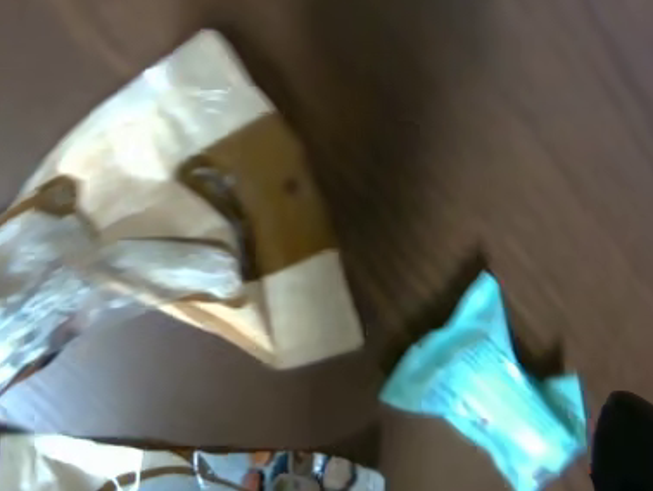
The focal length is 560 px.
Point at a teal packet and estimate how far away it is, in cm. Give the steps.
Position in the image: (460, 381)
Edge pixels: (431, 332), (567, 462)
Apparent size = sqrt((567 - 431)**2 + (462 - 332)**2) = 188 px
Actual size ~ 10.0 cm
Distance = focal length * actual size / apparent size = 560 * 10.0 / 188 = 29.8 cm
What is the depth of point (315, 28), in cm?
29.2
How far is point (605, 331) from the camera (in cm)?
35.2
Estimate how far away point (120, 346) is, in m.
0.282
